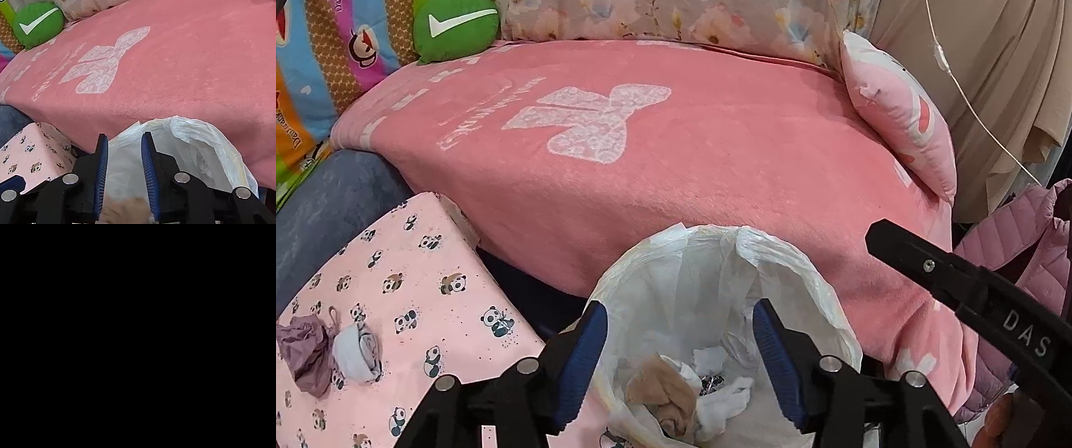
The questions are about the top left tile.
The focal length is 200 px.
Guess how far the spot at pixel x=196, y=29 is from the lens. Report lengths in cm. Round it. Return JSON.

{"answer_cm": 42}

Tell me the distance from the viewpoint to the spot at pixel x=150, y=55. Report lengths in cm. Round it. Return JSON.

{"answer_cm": 43}

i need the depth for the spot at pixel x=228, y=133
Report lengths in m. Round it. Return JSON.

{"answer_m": 0.26}

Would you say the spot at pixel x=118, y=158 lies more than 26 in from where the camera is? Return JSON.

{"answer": false}

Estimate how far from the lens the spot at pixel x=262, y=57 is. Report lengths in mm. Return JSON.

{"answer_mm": 279}

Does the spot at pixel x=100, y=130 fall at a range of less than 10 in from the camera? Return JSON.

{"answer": false}

